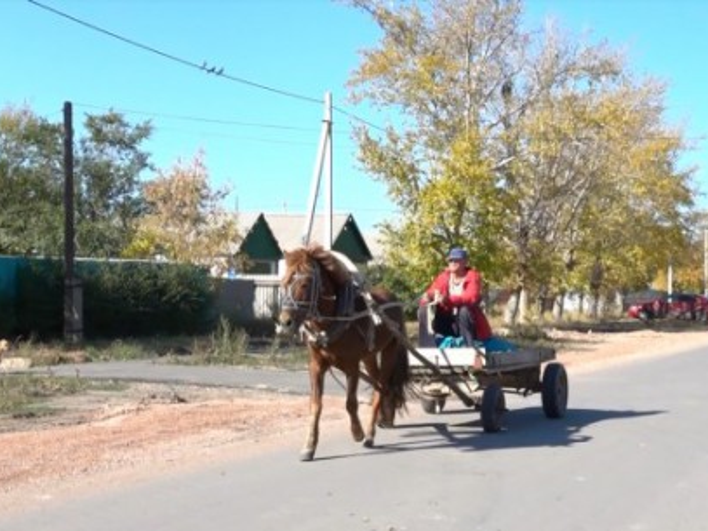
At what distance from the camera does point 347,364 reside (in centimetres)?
1048

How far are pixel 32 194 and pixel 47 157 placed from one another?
5.92ft

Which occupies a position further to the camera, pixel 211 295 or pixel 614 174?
pixel 614 174

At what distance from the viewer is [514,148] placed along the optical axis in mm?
34469

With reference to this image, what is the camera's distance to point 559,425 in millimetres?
13137

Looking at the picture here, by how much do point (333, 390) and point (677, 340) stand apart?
23.9 meters

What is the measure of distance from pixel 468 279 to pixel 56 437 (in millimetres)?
4840

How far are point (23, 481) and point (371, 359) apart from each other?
3669 mm

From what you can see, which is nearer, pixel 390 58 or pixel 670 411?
pixel 670 411

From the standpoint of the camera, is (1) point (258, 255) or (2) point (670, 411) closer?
(2) point (670, 411)

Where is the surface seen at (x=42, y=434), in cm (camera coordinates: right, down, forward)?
(-342, 186, 1156)

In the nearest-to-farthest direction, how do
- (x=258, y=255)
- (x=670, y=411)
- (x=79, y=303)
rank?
1. (x=670, y=411)
2. (x=79, y=303)
3. (x=258, y=255)

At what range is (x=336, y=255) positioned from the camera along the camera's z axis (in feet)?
35.5

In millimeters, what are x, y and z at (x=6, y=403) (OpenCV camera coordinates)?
(-4686, 1854, 14146)

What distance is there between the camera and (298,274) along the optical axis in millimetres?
9737

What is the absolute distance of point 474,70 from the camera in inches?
1330

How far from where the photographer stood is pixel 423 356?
11.7 metres

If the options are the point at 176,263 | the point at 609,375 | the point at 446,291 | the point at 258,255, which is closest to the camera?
the point at 446,291

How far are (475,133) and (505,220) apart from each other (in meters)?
2.87

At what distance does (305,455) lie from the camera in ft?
33.5

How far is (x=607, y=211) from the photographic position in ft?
143

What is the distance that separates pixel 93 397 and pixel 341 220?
39.2 meters

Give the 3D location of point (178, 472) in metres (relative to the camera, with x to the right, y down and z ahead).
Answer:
(-1.60, 1.89, 9.68)
